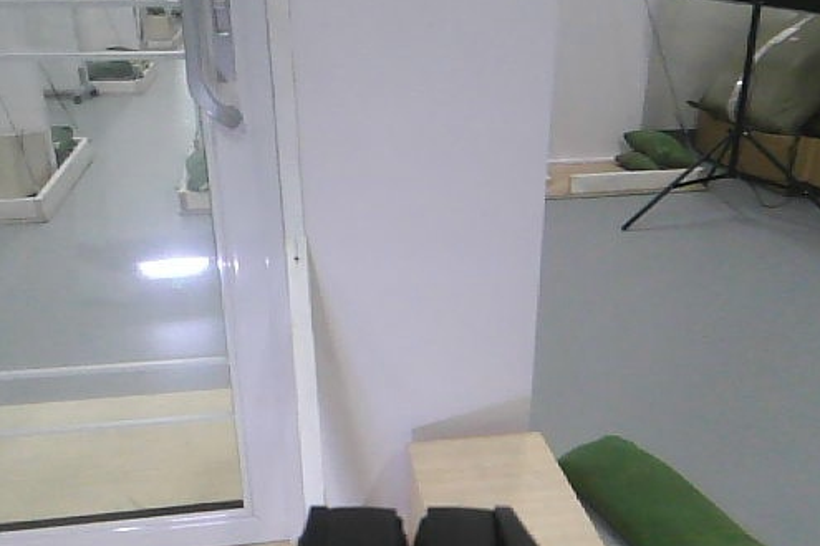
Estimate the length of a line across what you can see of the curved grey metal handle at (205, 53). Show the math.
True size ≈ 5.8 cm
Edge pixels: (186, 56), (232, 50)
Size in pixels = √((232 - 186)² + (56 - 50)²) = 46 px
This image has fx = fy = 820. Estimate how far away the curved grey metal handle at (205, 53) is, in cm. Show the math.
Distance = focal length · true size / size in pixels = 820 · 5.8 / 46 = 103.4 cm
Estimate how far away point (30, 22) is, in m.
1.025
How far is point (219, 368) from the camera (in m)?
1.271
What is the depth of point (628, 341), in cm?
228.7
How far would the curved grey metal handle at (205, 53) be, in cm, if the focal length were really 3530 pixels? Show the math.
Distance = focal length · true size / size in pixels = 3530 · 5.8 / 46 = 445.1 cm
